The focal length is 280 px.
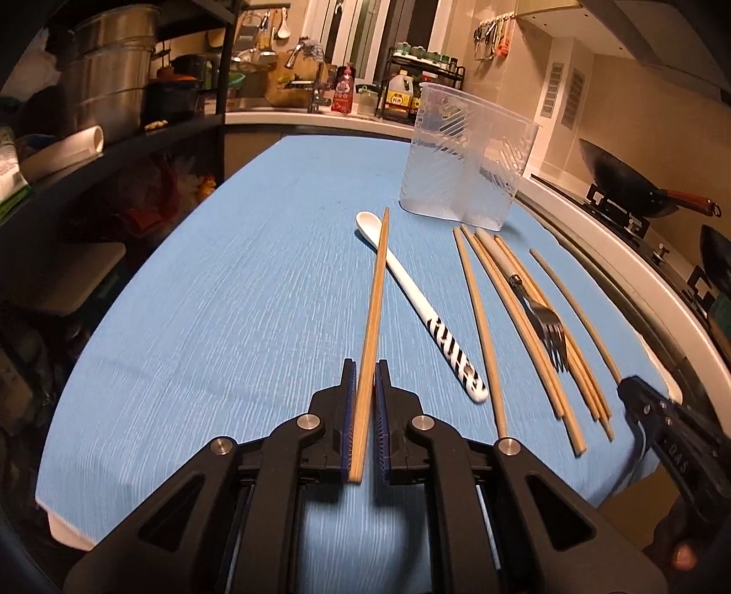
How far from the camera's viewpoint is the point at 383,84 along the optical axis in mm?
1128

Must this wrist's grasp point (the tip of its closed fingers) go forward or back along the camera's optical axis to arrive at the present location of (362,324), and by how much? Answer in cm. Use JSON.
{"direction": "forward", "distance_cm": 3.0}

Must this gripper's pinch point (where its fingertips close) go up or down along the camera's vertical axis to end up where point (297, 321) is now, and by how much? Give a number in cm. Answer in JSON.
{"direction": "up", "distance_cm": 2.1}

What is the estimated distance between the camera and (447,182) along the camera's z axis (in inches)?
11.64

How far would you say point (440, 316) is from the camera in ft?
0.582

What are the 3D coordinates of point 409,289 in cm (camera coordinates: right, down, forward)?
(2.9, -0.6, 18.6)

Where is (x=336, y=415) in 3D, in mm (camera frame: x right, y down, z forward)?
(-9, 37, 82)

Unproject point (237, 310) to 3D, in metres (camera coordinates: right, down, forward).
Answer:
(-0.074, 0.008, 0.149)

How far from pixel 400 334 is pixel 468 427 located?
0.213 ft

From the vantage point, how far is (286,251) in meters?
0.205

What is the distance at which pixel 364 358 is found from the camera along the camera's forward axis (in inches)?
5.44

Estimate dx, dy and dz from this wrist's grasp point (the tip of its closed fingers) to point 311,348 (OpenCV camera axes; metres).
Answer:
(-0.027, -0.009, 0.009)

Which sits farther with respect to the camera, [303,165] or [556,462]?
[303,165]

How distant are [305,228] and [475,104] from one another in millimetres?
224

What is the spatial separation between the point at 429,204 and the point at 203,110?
97.5 cm

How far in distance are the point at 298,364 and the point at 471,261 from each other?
0.613ft

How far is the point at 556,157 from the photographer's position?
0.900 meters

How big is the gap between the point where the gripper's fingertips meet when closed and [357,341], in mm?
23

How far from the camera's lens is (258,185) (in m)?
0.314

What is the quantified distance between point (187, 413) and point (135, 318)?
0.077 m

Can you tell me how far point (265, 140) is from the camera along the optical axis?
0.820m

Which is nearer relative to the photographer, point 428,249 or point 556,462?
point 556,462

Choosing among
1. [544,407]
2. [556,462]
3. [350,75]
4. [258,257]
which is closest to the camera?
[556,462]

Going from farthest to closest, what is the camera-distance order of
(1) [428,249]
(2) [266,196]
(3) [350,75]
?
(3) [350,75] > (2) [266,196] > (1) [428,249]

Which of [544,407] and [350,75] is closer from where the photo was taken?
[544,407]

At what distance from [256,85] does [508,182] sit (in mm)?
1394

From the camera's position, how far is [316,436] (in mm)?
71
